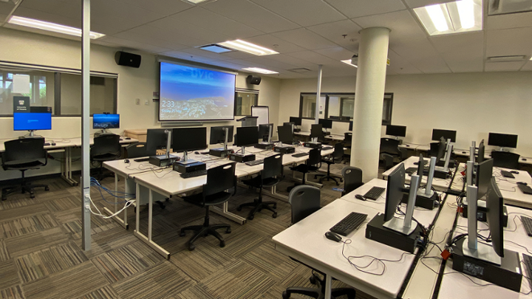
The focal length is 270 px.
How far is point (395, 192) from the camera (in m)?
1.844
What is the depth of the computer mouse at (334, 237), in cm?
191.5
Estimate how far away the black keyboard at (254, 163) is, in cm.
413.7
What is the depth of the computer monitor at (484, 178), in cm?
208.0
